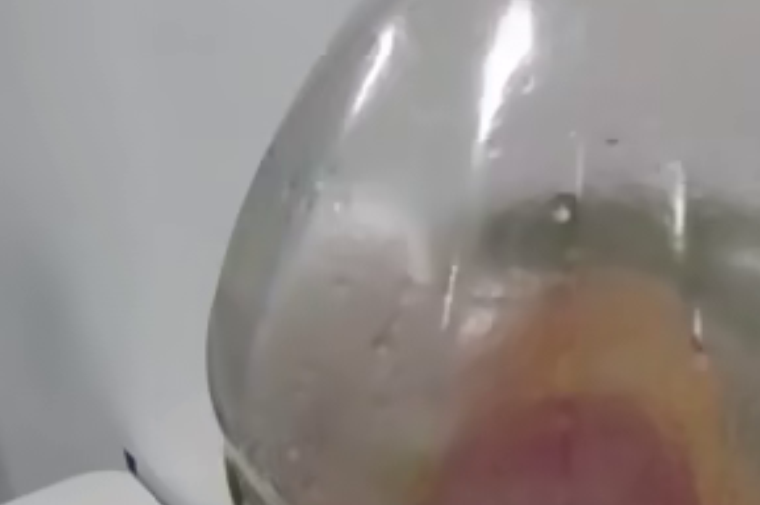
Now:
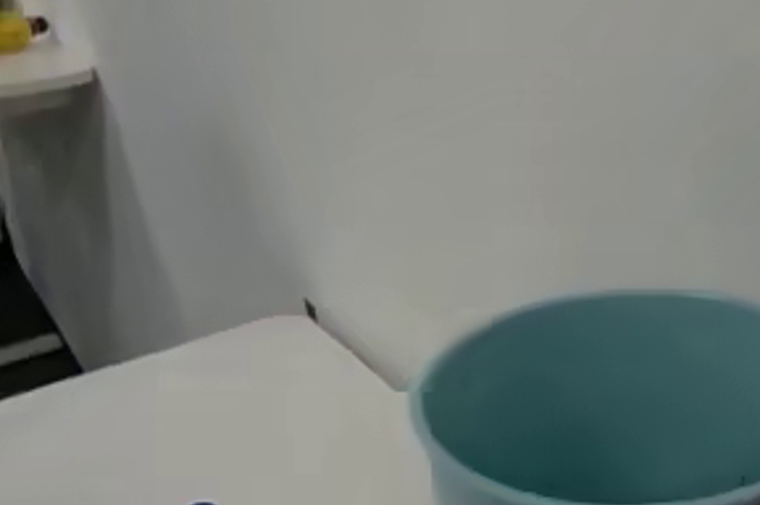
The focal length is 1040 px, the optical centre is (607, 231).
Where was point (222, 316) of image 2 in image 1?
[53, 461]
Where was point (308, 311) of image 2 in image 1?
[128, 463]
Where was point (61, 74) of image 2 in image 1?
out of view
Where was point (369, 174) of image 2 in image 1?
[185, 332]
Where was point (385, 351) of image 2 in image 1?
out of view
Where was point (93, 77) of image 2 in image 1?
out of view
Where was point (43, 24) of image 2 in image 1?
out of view
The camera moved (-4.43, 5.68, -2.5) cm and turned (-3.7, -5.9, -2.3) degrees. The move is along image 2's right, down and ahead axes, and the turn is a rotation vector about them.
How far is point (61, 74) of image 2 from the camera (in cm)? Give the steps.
In image 1: out of view, so can't triangulate
Depth ≈ 150.3 cm
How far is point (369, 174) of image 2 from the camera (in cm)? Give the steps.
In image 1: (185, 332)
Lens distortion: small
Corrected for the turn = (185, 332) rotated by (3.7, 5.9, 2.3) degrees = (304, 248)
Disparity in y = 248 − 174 = 74 px
Pixels from centre = 248 − 231 = 17 px
Depth = (focal length × move down − pixels from centre × move ahead) ÷ disparity = (1040 × 5.68 − 17 × (-2.5)) ÷ 74 = (5907.2 − (-42.5)) ÷ 74 = 5949.7 ÷ 74 = 80.4 cm
